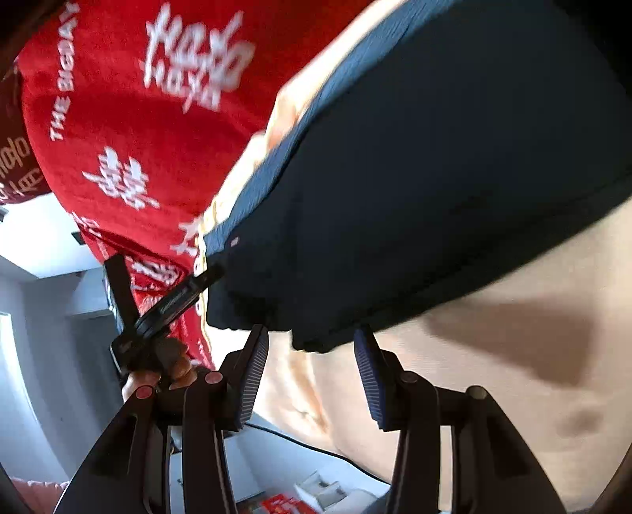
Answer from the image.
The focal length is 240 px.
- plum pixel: No plum visible.
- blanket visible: Y.
